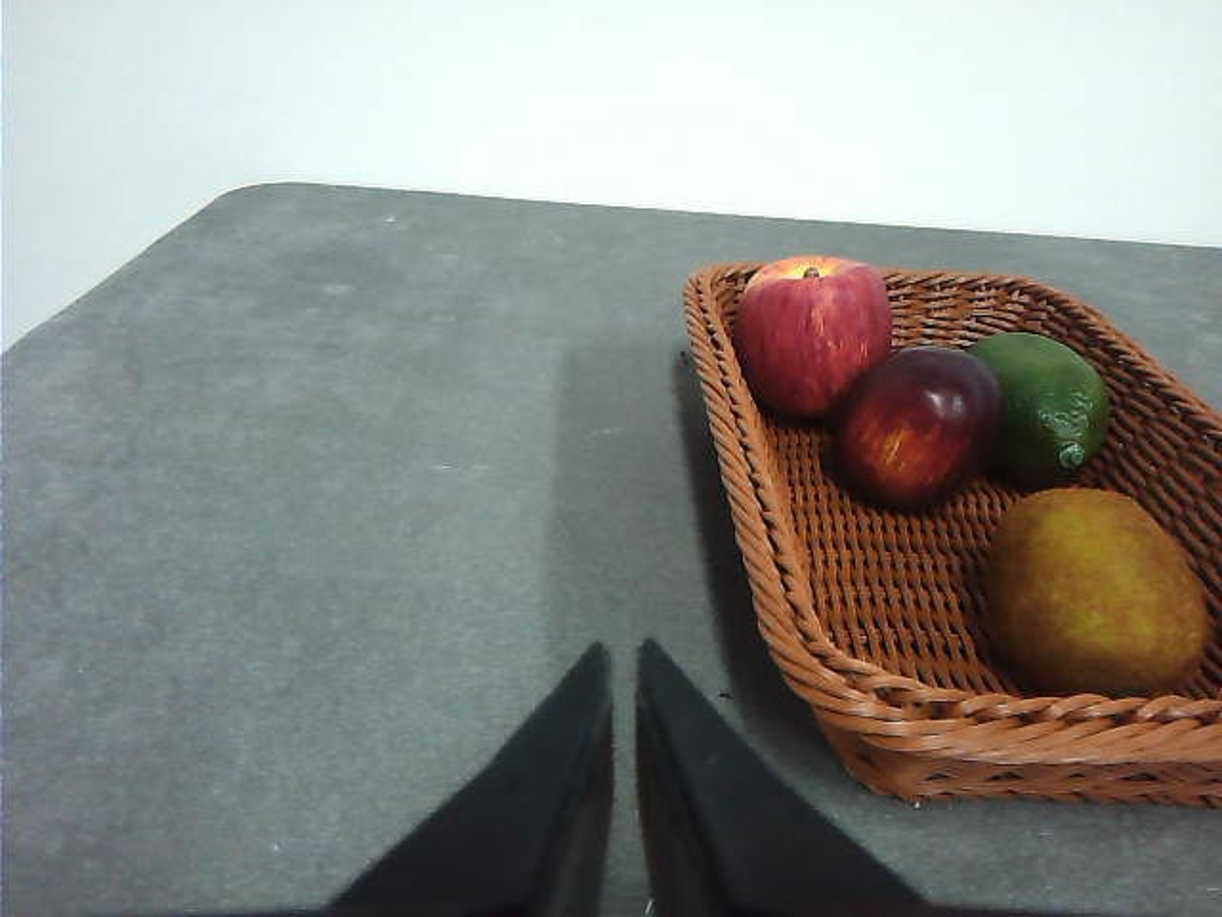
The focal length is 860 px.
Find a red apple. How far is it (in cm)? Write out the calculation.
Location: (812, 335)
Edges: (812, 256), (812, 417)
Size in pixels = 417 − 256 = 161 px
Physical size ≈ 7.2 cm
Depth = focal length × physical size / size in pixels = 860 × 7.2 / 161 = 38.5 cm
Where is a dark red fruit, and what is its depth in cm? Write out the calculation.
Location: (911, 426)
Edges: (907, 509), (928, 346)
Size in pixels = √((928 − 907)² + (509 − 346)²) = 164 px
Physical size ≈ 6.4 cm
Depth = focal length × physical size / size in pixels = 860 × 6.4 / 164 = 33.6 cm
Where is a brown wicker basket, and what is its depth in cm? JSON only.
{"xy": [800, 574], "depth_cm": 22.9}
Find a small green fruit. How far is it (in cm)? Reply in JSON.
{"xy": [1043, 405], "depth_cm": 34.3}
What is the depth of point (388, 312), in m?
0.500
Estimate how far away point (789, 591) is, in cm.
22.5
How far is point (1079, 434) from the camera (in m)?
0.340
